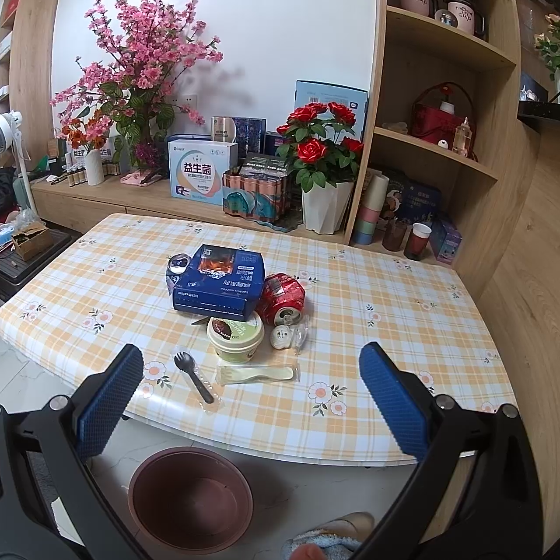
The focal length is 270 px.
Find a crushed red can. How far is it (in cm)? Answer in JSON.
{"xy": [282, 300], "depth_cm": 49.1}
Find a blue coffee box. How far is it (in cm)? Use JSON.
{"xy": [221, 282], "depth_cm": 46.6}
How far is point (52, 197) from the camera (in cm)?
125.4
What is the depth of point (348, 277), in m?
0.64
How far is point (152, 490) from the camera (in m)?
0.45
